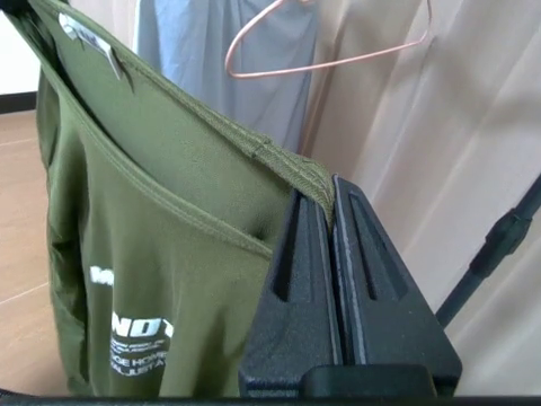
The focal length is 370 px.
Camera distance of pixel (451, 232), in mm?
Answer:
Around 725 mm
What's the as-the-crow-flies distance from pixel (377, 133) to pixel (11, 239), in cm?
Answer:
Around 114.4 cm
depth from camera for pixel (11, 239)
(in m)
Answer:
Around 1.195 m
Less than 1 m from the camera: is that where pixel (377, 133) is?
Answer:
Yes
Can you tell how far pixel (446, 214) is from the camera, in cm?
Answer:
Around 71.4 cm
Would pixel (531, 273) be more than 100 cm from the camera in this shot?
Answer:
No
